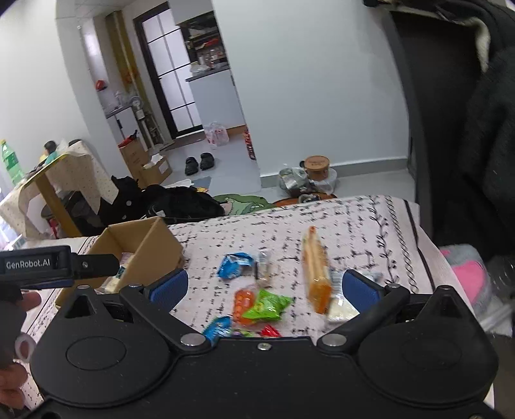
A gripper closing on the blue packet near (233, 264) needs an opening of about 4 centimetres.
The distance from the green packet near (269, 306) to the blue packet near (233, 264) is 10 centimetres.
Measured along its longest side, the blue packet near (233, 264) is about 5 centimetres.
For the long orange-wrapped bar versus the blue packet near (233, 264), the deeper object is the blue packet.
